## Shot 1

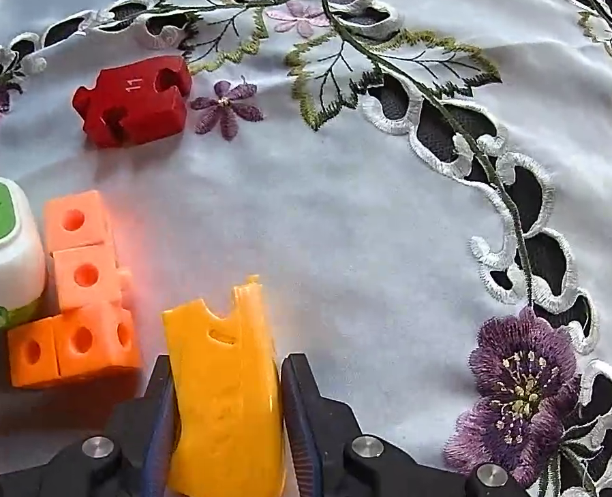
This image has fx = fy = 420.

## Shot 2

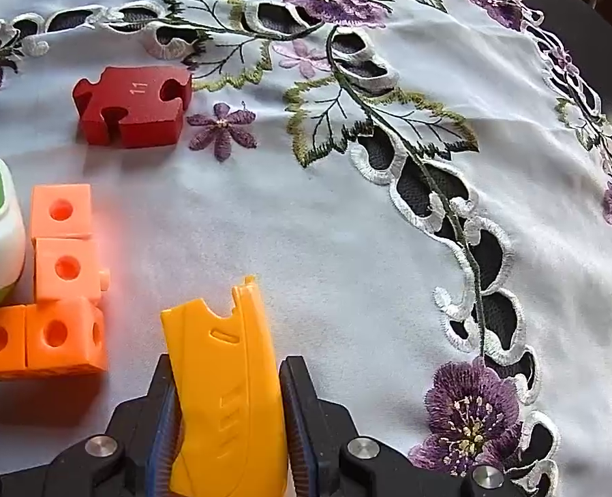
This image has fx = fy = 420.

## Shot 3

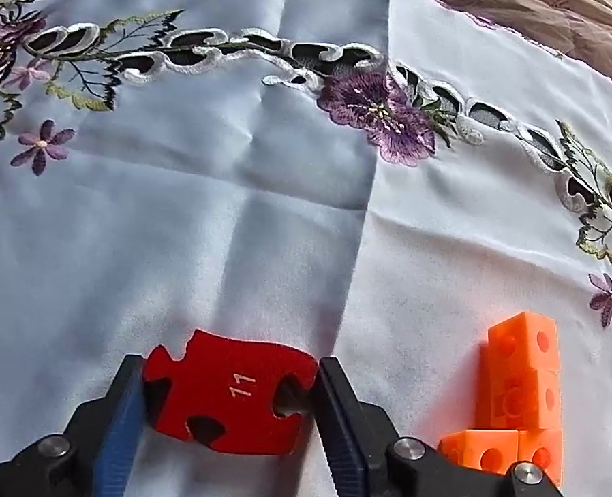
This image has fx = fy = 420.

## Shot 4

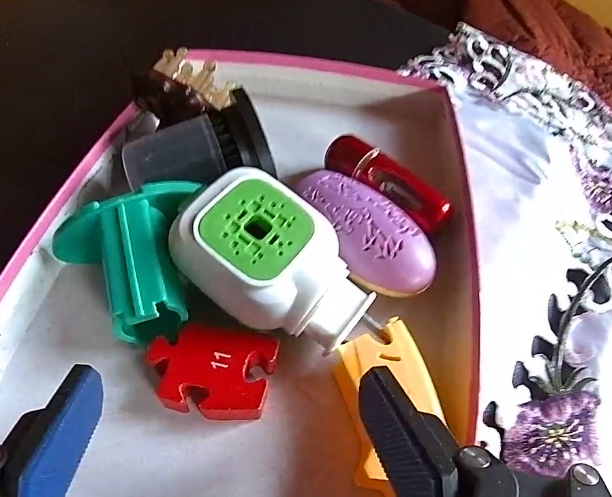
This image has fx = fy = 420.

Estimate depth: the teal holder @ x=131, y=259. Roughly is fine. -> 143 millimetres.
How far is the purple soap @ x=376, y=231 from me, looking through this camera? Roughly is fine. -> 171 millimetres.
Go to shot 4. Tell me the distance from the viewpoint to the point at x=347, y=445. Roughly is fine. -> 143 millimetres.
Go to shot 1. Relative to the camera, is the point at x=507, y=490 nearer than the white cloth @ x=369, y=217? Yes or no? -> Yes.
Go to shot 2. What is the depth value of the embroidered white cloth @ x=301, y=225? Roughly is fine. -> 151 millimetres.
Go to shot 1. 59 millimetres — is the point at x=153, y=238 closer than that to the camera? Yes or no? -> No.
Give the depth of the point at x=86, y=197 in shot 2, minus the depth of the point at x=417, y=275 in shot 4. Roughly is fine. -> -49 millimetres.
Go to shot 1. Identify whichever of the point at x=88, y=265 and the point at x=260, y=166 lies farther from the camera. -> The point at x=260, y=166.
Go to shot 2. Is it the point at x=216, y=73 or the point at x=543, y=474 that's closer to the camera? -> The point at x=543, y=474.
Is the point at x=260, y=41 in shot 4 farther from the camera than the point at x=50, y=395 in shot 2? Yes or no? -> Yes.
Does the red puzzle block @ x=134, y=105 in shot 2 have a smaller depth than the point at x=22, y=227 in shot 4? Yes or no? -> Yes.
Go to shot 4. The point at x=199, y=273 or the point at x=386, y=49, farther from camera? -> The point at x=386, y=49.
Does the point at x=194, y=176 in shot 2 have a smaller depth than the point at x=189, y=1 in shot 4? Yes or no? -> Yes.
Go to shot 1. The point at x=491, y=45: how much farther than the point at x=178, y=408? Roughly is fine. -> 70 millimetres.
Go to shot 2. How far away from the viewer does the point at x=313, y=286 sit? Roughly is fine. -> 143 millimetres.
